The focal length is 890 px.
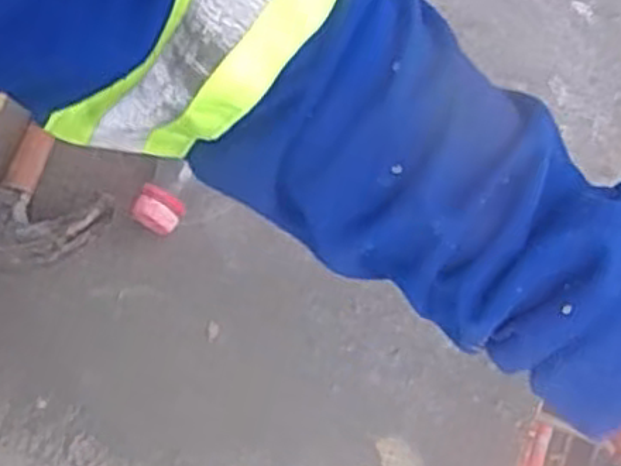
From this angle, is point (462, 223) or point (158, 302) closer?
point (462, 223)

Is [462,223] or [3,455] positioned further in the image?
[3,455]

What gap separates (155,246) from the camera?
0.579 meters

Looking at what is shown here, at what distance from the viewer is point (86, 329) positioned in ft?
1.805

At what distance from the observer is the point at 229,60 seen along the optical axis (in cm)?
25.6

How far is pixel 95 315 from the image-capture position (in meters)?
0.555

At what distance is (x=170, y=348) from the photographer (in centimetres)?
54.2

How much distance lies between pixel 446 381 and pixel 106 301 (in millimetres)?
217

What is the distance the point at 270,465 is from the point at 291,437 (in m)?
0.021

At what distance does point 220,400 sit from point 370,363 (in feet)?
0.299

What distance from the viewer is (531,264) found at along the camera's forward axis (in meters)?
0.251

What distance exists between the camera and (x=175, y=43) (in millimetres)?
263

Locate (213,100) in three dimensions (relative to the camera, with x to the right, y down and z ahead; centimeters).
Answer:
(-2.9, -3.9, 26.6)

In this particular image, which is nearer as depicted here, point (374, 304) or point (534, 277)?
point (534, 277)

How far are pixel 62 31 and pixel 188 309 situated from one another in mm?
336

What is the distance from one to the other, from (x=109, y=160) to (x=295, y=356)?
0.199 m

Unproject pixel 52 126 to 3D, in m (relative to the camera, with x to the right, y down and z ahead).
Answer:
(-0.088, -0.036, 0.307)

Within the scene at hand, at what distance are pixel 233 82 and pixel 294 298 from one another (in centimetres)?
30.8

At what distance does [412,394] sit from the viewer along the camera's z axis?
0.515 meters

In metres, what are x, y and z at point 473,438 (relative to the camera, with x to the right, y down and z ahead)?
(0.093, 0.117, 0.497)

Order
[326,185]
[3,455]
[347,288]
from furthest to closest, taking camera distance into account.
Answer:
[347,288] → [3,455] → [326,185]

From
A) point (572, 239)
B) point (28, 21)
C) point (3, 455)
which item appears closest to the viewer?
point (28, 21)

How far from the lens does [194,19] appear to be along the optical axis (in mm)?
254
